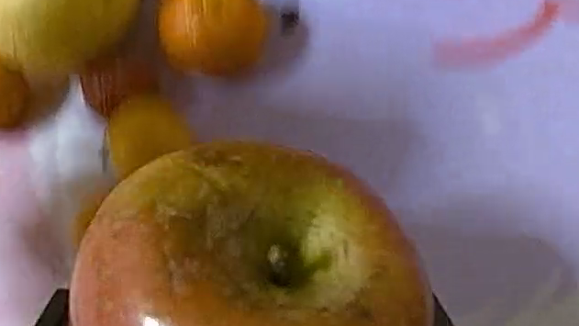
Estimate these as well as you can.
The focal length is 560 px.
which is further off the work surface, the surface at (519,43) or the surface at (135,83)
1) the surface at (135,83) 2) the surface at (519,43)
1

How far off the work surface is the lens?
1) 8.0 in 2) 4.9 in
1

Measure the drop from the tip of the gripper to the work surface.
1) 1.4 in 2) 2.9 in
2

